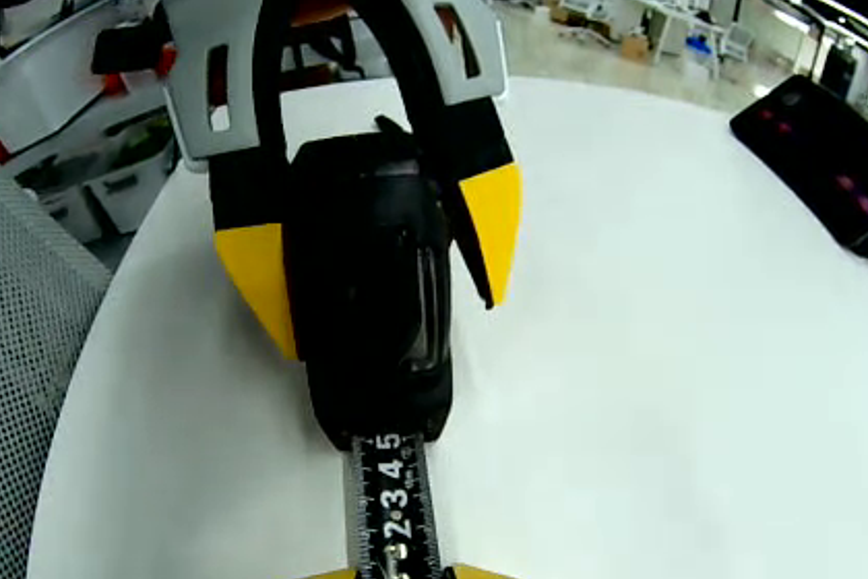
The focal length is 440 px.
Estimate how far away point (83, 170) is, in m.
1.151
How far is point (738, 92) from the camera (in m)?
2.442
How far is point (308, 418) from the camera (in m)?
0.166
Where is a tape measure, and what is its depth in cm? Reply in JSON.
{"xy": [395, 555], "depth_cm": 11.7}
